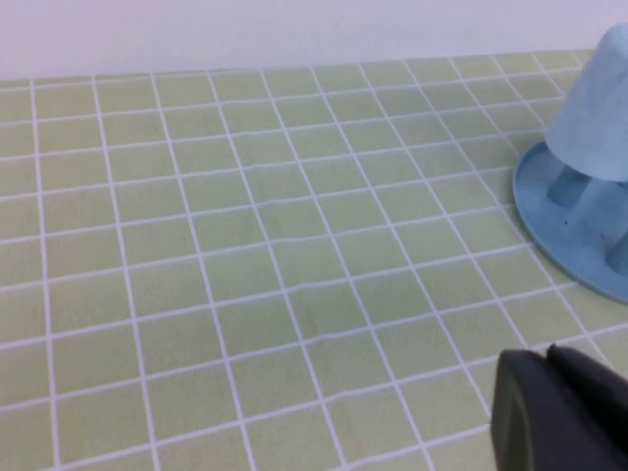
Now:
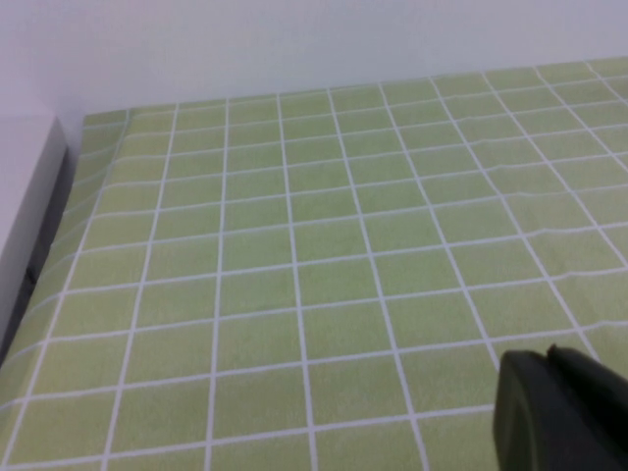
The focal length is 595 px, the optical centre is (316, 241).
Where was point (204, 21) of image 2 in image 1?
out of view
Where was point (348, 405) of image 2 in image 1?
out of view
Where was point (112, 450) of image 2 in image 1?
out of view
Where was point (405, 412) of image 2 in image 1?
out of view
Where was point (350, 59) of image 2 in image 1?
[130, 93]
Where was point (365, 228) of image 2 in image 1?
[143, 337]
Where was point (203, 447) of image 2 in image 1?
out of view
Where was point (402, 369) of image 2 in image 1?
out of view
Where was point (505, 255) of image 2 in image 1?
[276, 370]
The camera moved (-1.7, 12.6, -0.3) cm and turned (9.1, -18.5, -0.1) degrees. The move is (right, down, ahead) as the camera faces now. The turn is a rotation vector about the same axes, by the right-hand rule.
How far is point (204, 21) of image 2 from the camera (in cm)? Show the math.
In image 1: out of view, so can't triangulate
Estimated depth ≈ 51.0 cm
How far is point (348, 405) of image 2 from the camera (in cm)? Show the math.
In image 1: out of view, so can't triangulate
Estimated depth ≈ 27.2 cm
